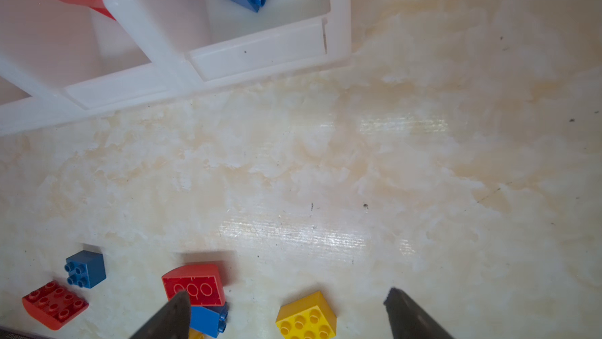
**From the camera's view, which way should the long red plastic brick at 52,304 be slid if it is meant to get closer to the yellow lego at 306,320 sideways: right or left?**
Right.

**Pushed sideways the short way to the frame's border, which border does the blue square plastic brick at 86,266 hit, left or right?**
Left.

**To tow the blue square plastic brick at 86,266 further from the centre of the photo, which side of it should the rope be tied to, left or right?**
Left.

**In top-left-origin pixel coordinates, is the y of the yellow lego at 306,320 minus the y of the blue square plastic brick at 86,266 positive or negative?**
Positive.

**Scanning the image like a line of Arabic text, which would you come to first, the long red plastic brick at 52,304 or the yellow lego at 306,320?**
The yellow lego.

